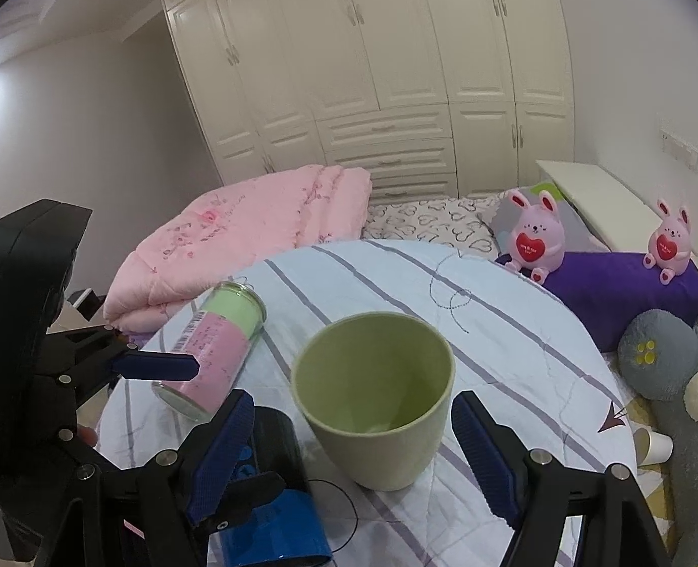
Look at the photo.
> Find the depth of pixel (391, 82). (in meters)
~1.495 meters.
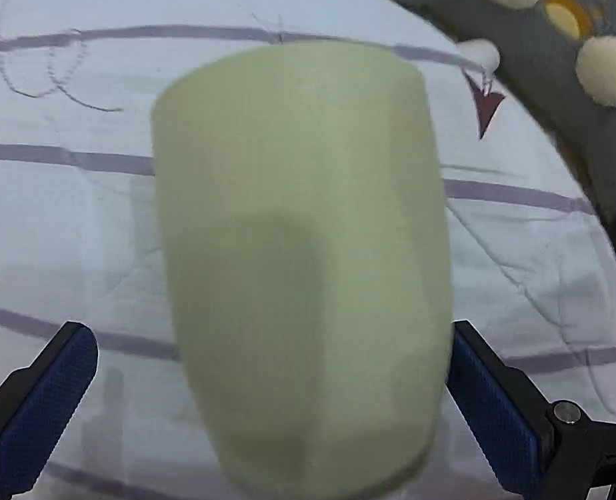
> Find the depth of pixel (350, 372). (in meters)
~0.085 meters.
